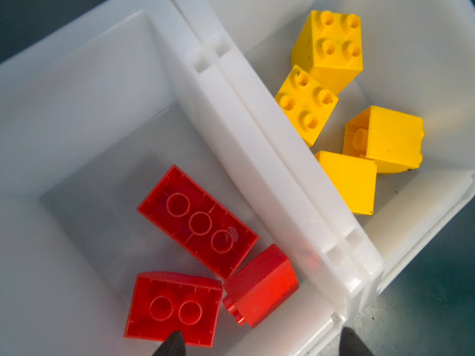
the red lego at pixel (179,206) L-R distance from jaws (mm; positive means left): +47
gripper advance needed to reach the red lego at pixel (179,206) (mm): 67
